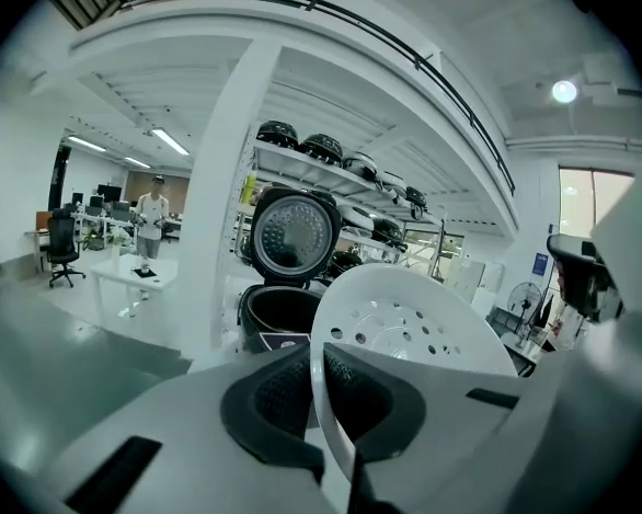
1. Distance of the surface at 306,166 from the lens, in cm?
I'd estimate 114.6 cm.
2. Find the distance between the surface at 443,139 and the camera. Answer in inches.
50.6 in or so.
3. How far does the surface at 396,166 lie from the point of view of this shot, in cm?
Its depth is about 262.1 cm.
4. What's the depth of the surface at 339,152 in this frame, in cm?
Depth: 106.9 cm.
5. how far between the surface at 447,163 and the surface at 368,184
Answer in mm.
I'd say 1463 mm.
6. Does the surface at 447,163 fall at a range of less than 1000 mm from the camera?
no
